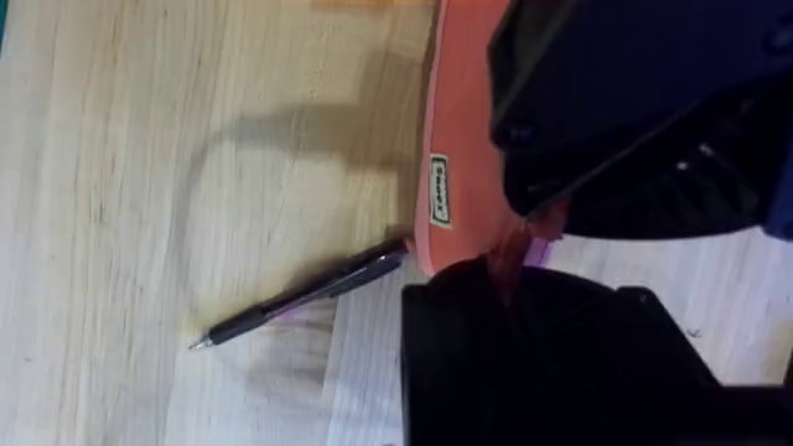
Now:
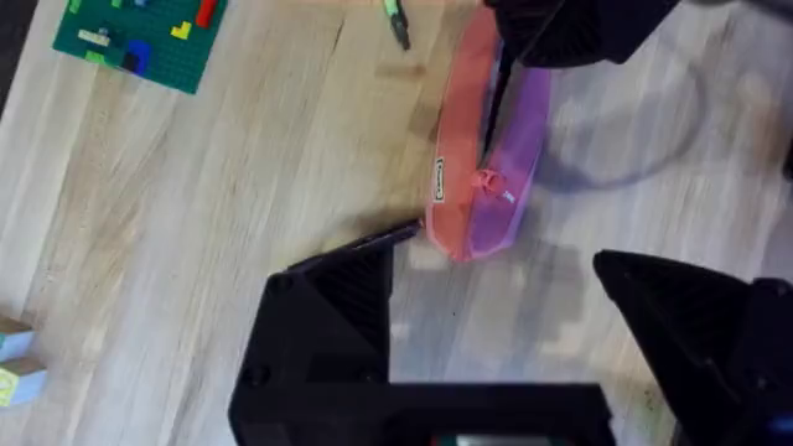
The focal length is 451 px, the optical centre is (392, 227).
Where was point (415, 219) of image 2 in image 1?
[398, 243]
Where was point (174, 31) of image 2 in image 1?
out of view
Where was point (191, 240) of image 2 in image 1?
[45, 301]
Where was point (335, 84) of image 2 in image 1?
[245, 30]
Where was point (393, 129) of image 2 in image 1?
[349, 103]
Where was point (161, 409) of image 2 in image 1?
out of view
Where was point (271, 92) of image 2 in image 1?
[137, 48]
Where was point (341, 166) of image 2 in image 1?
[272, 168]
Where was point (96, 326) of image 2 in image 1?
out of view
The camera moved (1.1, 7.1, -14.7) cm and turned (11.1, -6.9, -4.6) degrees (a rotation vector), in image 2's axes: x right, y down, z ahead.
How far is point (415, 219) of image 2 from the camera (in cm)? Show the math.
In image 1: (398, 243)
Lens distortion: small
Corrected for the turn = (398, 243) rotated by (-11.1, 6.9, 4.6) degrees = (449, 335)
Disparity in y = 335 - 219 = 116 px
Pixels from centre = 335 - 227 = 108 px
Depth = (focal length * move down - pixels from centre * move ahead) / disparity = (451 * 7.1 - 108 * (-14.7)) / 116 = (3202.1 - (-1587.6)) / 116 = 4789.7 / 116 = 41.3 cm
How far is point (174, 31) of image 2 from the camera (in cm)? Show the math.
In image 1: out of view, so can't triangulate
Depth by eye: about 44.3 cm
